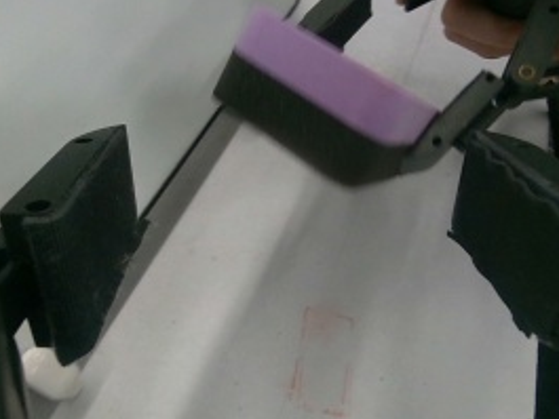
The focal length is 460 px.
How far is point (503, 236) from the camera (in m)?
0.091
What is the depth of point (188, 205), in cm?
23.3
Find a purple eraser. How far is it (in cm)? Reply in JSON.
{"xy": [359, 97], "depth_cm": 12.8}
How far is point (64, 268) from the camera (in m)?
0.076
